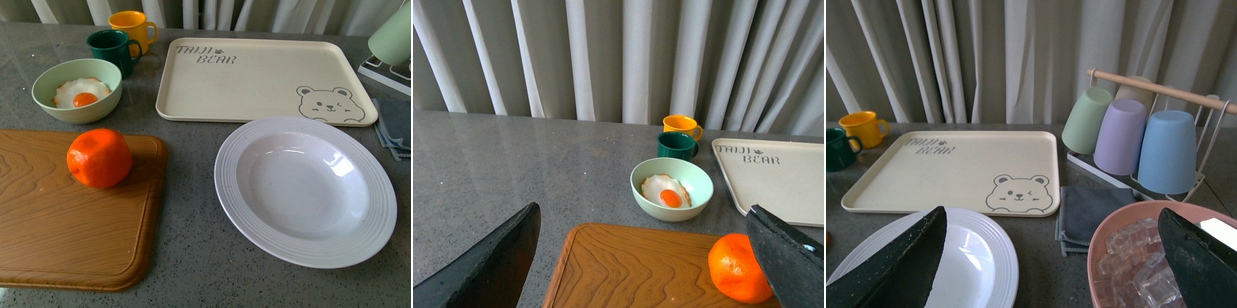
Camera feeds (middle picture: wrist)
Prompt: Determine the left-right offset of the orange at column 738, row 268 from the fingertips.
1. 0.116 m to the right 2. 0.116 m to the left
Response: 1

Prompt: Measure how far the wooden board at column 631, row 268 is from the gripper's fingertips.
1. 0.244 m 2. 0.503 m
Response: 1

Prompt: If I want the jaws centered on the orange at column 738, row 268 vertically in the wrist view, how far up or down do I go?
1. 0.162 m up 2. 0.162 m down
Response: 2

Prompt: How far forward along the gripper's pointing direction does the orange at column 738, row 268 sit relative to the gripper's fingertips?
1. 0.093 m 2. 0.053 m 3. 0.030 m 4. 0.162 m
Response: 1

